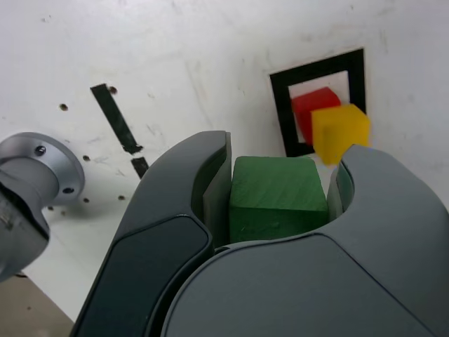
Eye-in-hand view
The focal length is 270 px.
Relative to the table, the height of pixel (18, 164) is 34 millimeters.
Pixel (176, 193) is 230 millimeters above the table.
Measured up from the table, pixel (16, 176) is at 51 millimeters.
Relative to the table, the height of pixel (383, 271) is 259 millimeters.
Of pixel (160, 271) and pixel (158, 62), pixel (158, 62) is lower.
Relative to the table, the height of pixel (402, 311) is 267 millimeters.
